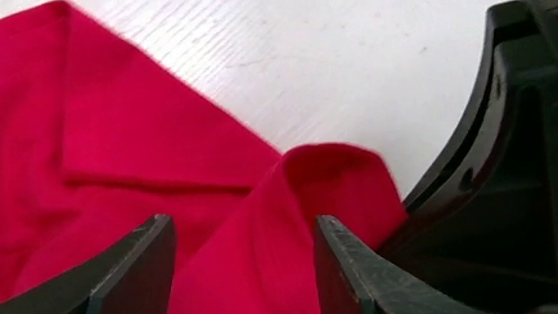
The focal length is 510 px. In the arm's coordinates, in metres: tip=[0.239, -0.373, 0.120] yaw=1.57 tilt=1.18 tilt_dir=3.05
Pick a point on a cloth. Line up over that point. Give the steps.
Cloth: pixel (75, 137)
Going straight down, the gripper lands at: (209, 254)
Error right in the image ≈ -0.064 m
Error up in the image ≈ 0.058 m
Image right, in the arm's axes = (cos(yaw), sin(yaw)) = (cos(1.57), sin(1.57)) = (0.001, 1.000)
Image up, in the arm's axes = (-sin(yaw), cos(yaw)) = (-1.000, 0.001)
Move = error right × image right + error up × image up = -0.064 × (0.001, 1.000) + 0.058 × (-1.000, 0.001) = (-0.058, -0.064) m
Goal = tip + move = (0.239, -0.373) + (-0.058, -0.064) = (0.181, -0.437) m
Distance to move = √((-0.058)² + (-0.064)²) = 0.086 m
Lined up to begin with (within 0.02 m)? 0.086 ≥ 0.02, so no
